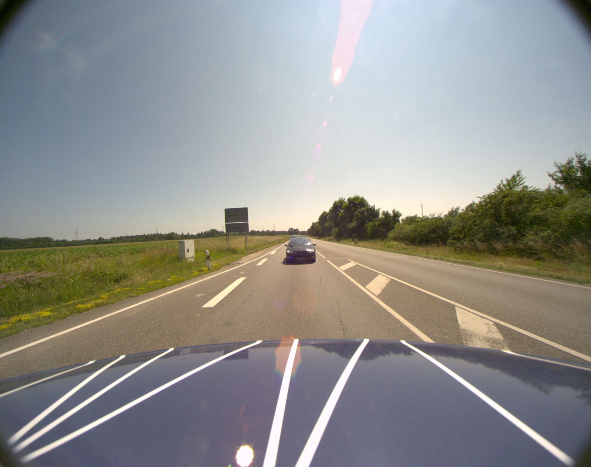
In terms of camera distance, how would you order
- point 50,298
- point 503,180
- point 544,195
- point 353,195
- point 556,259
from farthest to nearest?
point 353,195
point 503,180
point 544,195
point 556,259
point 50,298

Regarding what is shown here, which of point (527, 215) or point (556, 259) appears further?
point (527, 215)

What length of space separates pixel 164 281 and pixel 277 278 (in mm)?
4741

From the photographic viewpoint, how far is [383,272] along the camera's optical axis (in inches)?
339

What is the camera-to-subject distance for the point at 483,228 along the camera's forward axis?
13437 millimetres

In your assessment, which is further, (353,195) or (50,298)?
(353,195)

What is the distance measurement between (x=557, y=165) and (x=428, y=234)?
29.3ft

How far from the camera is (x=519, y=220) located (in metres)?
12.5

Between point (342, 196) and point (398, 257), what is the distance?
4415cm

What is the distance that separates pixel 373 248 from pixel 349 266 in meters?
12.4

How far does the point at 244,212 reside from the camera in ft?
66.6

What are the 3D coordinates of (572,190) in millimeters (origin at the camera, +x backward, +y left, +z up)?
(-13188, -17525, 2910)

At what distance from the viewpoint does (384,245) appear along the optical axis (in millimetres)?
22845

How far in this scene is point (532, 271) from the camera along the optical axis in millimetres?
8457

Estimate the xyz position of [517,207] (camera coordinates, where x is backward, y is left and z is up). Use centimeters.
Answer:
(-1321, -1408, 180)

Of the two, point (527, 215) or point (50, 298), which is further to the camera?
point (527, 215)

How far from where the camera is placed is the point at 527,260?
1095 cm

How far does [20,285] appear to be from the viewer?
23.1ft

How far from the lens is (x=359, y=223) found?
38967mm

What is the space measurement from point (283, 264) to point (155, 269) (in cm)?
642

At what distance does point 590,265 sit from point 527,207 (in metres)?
5.92

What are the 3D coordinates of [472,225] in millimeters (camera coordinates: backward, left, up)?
(-13797, -11662, 661)

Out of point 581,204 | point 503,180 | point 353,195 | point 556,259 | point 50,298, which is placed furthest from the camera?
point 353,195
